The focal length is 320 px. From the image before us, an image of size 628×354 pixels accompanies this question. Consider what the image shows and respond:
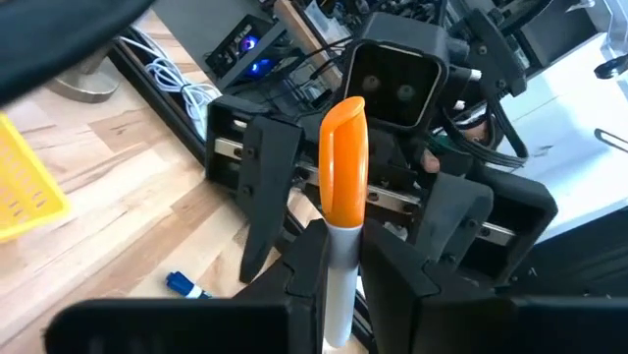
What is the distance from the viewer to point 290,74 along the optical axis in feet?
9.39

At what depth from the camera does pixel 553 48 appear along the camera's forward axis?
3566 mm

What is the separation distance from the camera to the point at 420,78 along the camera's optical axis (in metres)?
0.16

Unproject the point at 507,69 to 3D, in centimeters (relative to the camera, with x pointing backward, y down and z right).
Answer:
(-20.0, -7.0, 12.2)

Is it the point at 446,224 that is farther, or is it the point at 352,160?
the point at 446,224

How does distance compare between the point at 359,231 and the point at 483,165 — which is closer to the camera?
the point at 359,231

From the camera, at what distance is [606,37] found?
3.25 m

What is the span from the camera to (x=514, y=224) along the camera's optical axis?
16.6cm

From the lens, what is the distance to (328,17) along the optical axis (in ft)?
6.53

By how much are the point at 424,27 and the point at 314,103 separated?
2775 mm

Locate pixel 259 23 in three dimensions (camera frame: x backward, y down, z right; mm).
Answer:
(-2233, -1106, -399)

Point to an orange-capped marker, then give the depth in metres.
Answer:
(342, 187), 0.092 metres

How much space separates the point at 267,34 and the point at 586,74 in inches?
142.03

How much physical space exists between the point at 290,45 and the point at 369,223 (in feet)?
8.69

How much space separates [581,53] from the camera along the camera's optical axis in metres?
3.38

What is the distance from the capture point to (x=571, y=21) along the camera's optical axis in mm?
3456

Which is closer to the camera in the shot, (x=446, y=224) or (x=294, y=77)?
(x=446, y=224)

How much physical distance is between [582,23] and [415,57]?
462.8 centimetres
